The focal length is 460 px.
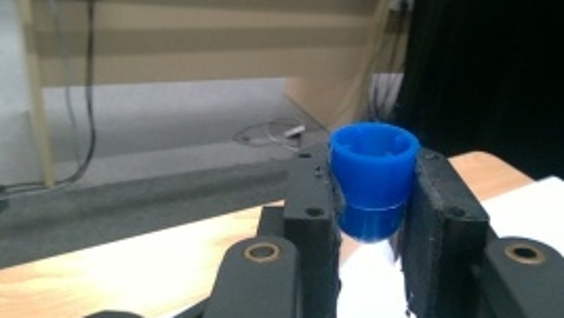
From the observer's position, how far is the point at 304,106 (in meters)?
2.218

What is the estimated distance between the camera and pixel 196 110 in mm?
2102

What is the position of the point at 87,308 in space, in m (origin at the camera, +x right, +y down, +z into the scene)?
(-0.133, 0.103, 0.320)

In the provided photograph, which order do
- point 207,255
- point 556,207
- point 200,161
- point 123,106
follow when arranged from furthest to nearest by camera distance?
point 123,106 > point 200,161 > point 556,207 > point 207,255

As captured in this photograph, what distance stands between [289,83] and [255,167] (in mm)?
712

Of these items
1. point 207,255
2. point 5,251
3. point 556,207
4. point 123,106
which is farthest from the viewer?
point 123,106

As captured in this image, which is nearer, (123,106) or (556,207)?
(556,207)

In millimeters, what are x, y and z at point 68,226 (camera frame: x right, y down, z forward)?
(-606, 194, 1343)

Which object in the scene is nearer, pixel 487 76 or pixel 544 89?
pixel 544 89

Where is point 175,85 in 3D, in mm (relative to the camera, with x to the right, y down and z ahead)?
(-518, -361, 2317)

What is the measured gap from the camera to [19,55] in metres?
2.384

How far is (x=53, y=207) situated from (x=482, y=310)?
1516 mm

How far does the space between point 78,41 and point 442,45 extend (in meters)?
1.033

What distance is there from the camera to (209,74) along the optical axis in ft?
5.163

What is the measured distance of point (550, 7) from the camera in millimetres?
1115

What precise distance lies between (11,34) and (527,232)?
2876 millimetres

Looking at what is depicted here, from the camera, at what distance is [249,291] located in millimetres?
64

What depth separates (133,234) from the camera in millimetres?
1344

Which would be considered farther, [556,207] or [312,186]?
[556,207]

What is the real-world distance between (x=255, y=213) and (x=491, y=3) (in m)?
1.127

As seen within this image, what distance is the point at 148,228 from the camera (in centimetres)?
137.4

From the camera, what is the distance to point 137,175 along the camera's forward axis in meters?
1.602

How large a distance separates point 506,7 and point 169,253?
1.228 m
